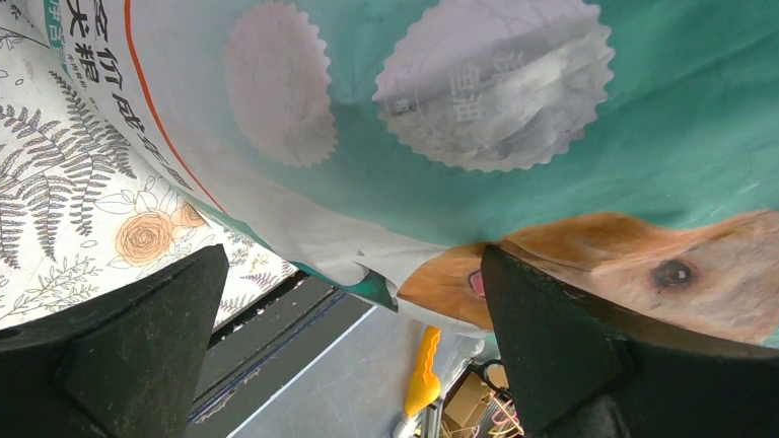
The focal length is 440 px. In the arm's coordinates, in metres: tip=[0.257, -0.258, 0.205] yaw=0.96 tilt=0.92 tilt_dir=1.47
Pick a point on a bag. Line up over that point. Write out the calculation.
Bag: at (386, 107)
Where the gripper would land: (332, 244)
Offset right in the image ≈ -0.015 m, after correcting for the viewing angle (in raw pixels, the point is right of the landing spot)
Offset up in the image ≈ 0.059 m
Image right, in the arm's axes = (cos(yaw), sin(yaw)) = (cos(0.96), sin(0.96)) = (0.574, 0.819)
Image up, in the arm's axes = (-sin(yaw), cos(yaw)) = (-0.819, 0.574)
Move = offset right × image right + offset up × image up = -0.015 × (0.574, 0.819) + 0.059 × (-0.819, 0.574) = (-0.057, 0.022) m
Goal = tip + move = (0.257, -0.258) + (-0.057, 0.022) = (0.200, -0.236) m
Length of the move = √((-0.057)² + 0.022²) = 0.061 m
Already lined up (within 0.02 m)? 0.061 ≥ 0.02, so no
